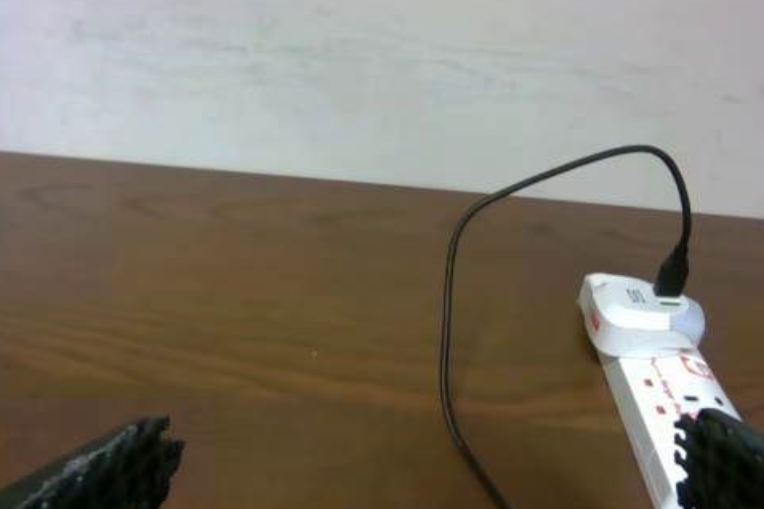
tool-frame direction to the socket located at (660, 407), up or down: down
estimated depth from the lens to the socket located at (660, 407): 0.29 meters
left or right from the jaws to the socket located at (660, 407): right
